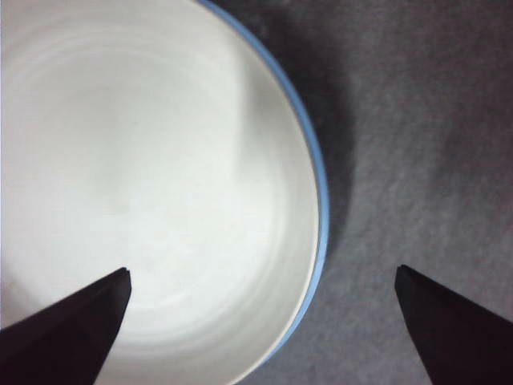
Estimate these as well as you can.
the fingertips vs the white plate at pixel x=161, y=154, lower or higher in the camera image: Lower.
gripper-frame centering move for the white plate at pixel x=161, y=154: 0.054m left, then 0.022m up.
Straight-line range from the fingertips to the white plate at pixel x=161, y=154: 0.099m.
